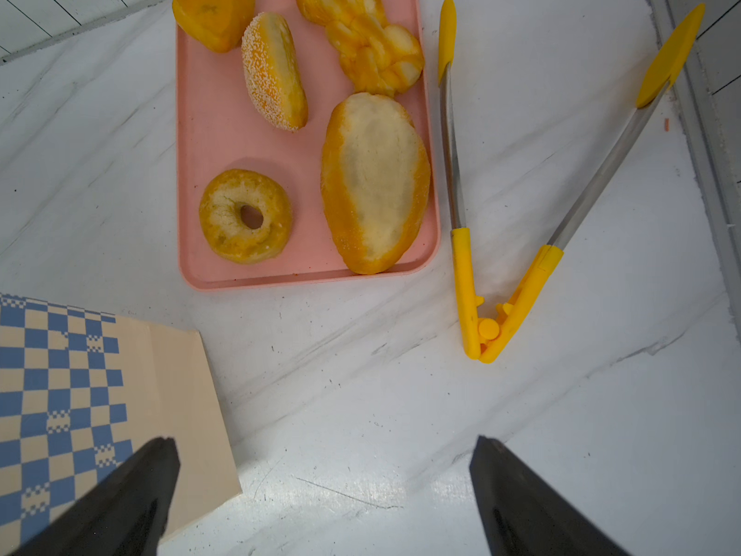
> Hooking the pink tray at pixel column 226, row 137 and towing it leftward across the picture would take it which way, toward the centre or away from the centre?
away from the centre
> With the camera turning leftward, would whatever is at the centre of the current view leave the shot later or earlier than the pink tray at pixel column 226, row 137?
earlier
